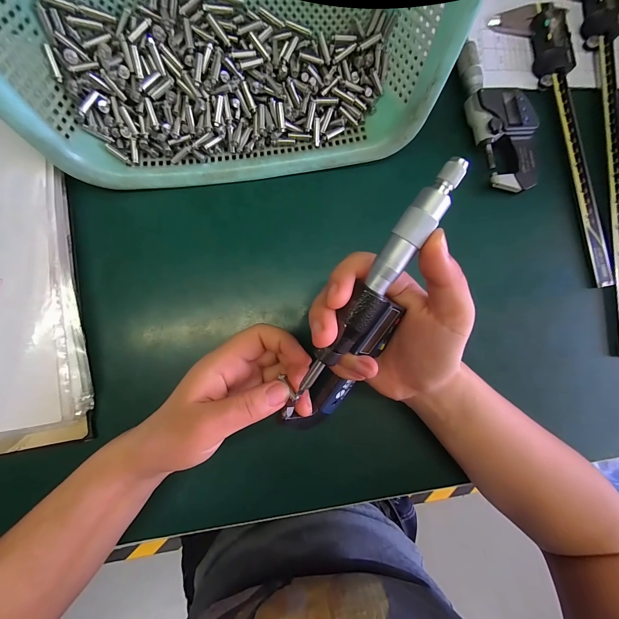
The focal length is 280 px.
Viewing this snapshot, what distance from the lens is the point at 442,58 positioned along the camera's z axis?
7.64 inches

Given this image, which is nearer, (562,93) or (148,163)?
(148,163)

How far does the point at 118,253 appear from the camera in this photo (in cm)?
25.0

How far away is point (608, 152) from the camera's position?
0.270 m

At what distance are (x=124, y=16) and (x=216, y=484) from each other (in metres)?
0.354

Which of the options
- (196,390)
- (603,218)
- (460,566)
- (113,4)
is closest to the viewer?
(196,390)

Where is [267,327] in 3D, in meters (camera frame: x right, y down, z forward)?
(-0.028, 0.012, 0.191)

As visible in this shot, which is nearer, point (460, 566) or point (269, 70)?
point (269, 70)

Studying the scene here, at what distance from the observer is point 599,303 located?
269 mm

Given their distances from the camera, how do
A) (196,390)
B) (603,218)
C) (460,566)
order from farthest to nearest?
1. (460,566)
2. (603,218)
3. (196,390)

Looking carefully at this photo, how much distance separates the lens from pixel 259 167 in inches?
9.83

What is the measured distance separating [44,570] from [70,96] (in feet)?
1.049

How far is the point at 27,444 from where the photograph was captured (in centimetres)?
22.0

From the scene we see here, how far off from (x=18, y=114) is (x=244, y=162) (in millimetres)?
146

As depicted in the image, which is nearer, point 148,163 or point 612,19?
point 148,163

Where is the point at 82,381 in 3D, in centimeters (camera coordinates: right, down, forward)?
(-17.6, 5.5, 21.9)

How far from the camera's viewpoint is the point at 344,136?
0.832ft

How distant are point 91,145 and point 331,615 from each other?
1.224 feet

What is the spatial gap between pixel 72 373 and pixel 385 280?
23.9cm

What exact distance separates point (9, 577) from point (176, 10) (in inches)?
15.00

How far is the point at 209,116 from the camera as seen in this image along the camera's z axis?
229 mm

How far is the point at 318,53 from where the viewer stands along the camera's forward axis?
22.9 centimetres

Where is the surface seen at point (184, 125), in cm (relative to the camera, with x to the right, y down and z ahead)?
(-10.2, -15.1, 23.3)
